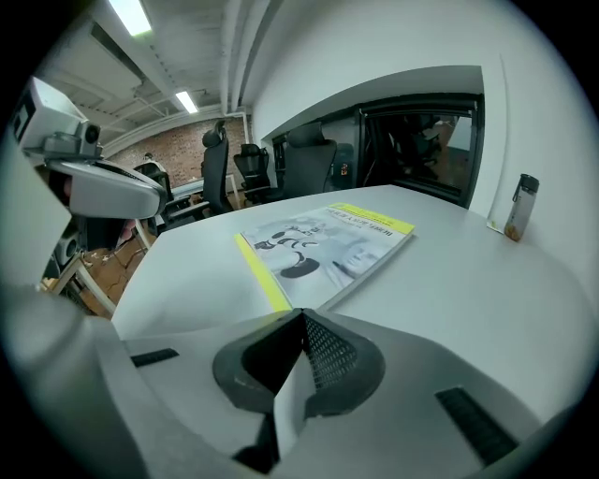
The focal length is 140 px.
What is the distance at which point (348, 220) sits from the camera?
260 mm

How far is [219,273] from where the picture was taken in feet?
0.56

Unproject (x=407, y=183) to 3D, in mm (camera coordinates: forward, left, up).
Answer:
(1112, -996, 529)

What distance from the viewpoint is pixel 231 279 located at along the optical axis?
0.16 m

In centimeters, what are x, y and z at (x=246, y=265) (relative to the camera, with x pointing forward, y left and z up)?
(18.4, 7.6, -3.5)

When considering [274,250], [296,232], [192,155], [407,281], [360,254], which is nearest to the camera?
[407,281]

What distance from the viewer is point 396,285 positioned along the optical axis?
13.3 centimetres

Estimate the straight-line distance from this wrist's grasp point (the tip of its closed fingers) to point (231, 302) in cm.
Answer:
7.3

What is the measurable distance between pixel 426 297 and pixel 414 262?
5.8cm

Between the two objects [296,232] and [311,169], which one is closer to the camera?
[296,232]

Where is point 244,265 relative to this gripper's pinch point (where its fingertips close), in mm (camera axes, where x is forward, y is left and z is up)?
(78, 72, 18)

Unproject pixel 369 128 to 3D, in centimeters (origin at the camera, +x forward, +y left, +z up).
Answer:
(94.2, -55.9, 93.0)

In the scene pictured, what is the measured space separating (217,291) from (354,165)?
4.437ft

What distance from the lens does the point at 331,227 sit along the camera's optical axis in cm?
24.0

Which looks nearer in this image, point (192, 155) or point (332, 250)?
point (332, 250)

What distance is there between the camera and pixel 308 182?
3.492ft

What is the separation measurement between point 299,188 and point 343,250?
3.472 ft

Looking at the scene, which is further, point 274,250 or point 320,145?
point 320,145

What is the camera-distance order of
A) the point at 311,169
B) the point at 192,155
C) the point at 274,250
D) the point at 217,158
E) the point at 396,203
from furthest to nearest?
the point at 192,155 > the point at 311,169 > the point at 217,158 > the point at 396,203 > the point at 274,250

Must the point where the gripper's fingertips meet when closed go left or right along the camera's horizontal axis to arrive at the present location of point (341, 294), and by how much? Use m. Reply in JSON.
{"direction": "right", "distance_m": 0.047}

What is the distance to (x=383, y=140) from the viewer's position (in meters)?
1.01

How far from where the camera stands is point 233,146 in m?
3.19

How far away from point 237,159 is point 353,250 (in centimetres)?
191.0

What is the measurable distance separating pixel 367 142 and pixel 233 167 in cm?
363.8

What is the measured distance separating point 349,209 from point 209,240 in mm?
305

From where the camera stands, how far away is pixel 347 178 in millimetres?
1369
